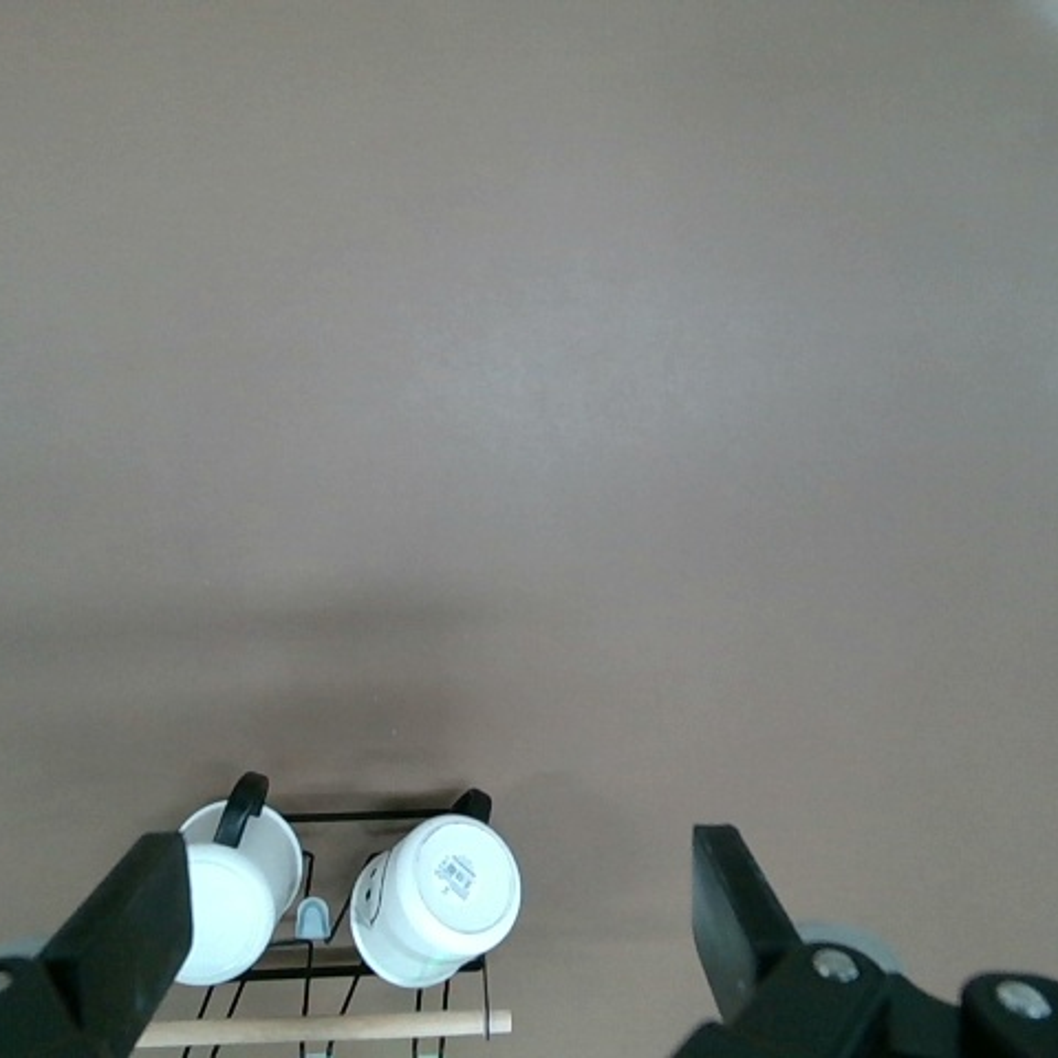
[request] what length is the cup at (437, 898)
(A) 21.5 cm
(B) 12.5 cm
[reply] (B) 12.5 cm
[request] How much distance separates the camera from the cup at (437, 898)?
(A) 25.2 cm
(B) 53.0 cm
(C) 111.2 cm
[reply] (B) 53.0 cm
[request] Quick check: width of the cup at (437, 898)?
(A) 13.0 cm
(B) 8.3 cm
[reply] (B) 8.3 cm
